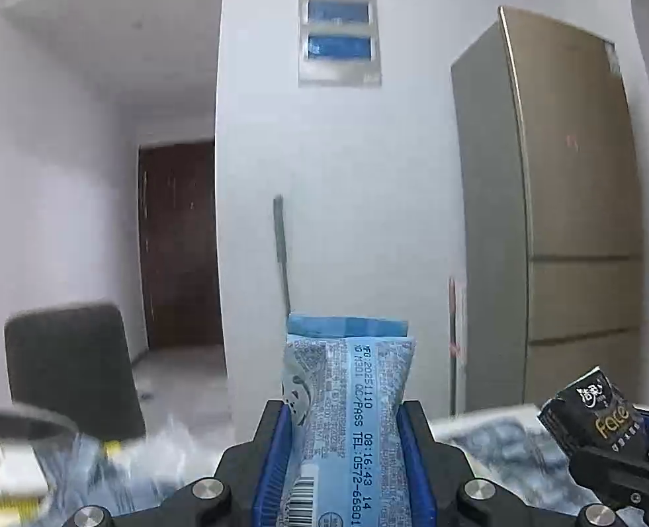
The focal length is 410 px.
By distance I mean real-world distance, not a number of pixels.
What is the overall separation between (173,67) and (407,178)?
2.305 metres

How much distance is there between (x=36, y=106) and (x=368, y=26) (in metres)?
1.995

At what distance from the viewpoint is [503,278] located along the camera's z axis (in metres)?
1.252

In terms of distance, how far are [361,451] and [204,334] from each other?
4.222 meters

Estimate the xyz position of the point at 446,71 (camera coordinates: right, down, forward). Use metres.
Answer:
(0.503, -0.828, 1.534)

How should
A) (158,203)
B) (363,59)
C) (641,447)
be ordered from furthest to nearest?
(158,203)
(363,59)
(641,447)

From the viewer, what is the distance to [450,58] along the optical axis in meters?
1.535

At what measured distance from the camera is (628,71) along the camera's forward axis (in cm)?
126.2

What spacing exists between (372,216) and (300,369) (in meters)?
1.434

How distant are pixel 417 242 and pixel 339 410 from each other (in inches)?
58.56

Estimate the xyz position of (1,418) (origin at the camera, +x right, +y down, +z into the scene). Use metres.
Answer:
(-0.431, 0.187, 0.381)

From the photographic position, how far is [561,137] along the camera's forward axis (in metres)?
1.055

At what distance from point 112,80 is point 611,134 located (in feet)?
10.984

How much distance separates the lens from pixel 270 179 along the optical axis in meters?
1.479

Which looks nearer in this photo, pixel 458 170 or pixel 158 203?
pixel 458 170

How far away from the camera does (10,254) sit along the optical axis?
1.750 m

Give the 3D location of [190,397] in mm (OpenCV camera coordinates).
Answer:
(-986, 958, 2739)

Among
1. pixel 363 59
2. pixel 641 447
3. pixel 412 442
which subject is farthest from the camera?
pixel 363 59

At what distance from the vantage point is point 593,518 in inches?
2.20

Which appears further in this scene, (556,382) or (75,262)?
(75,262)

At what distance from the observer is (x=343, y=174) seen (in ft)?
4.941

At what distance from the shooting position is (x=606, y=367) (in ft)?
3.597

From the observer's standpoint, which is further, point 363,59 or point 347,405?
point 363,59
